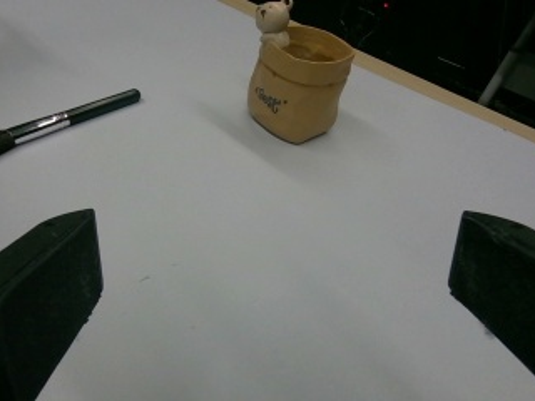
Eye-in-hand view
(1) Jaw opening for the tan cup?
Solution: 0.074 meters
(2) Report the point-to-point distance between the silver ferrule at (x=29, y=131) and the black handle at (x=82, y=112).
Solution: 0.046 meters
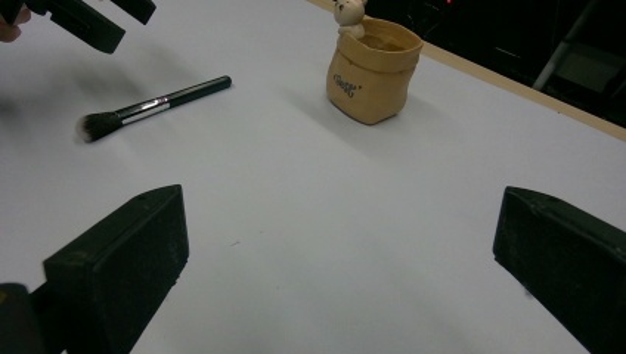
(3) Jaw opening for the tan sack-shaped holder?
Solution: 0.074 meters
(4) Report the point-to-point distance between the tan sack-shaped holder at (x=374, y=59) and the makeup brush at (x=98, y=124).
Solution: 0.239 meters
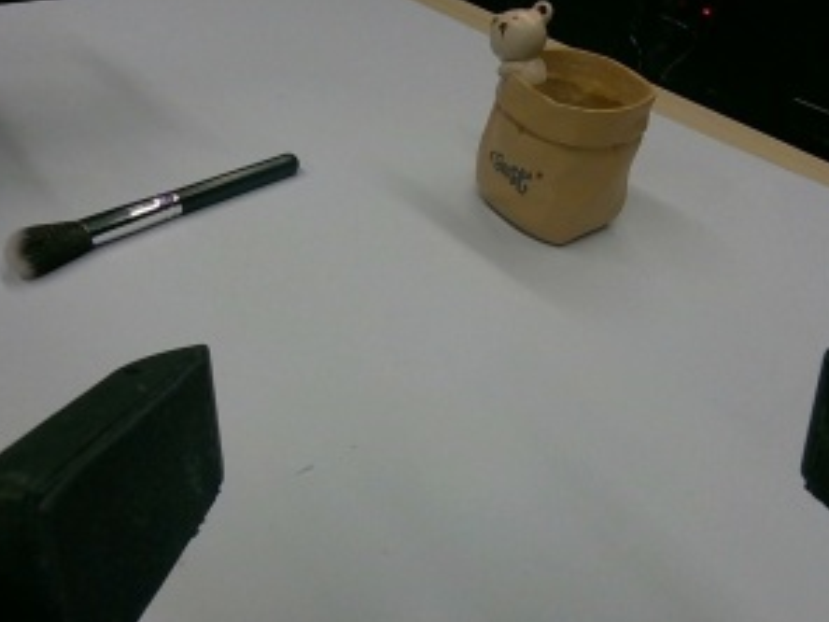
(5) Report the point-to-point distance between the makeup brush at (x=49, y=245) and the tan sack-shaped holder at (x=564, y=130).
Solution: 0.238 meters
